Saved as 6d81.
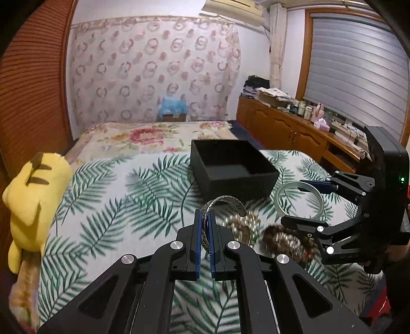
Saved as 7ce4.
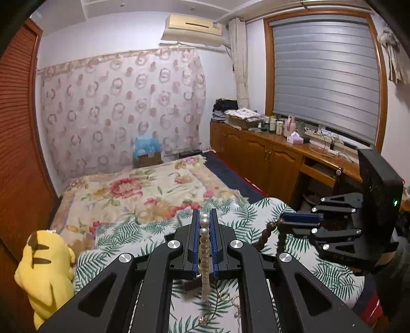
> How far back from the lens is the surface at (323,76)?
104.0 cm
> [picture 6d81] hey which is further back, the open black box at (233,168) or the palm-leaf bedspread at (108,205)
the open black box
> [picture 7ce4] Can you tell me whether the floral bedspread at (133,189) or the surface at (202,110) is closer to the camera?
the floral bedspread at (133,189)
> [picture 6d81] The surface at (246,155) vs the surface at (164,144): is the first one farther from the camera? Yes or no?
no
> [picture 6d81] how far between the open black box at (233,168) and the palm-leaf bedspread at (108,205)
25.9 cm
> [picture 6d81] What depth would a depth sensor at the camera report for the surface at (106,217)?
19.9 cm
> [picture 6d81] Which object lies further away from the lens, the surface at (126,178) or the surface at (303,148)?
the surface at (303,148)
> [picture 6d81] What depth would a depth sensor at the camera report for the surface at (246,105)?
203.3 cm
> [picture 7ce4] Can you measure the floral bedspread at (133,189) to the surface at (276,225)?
108.9 cm
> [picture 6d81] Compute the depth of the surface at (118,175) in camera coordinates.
27.8 cm
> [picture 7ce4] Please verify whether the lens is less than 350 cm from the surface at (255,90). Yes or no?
yes
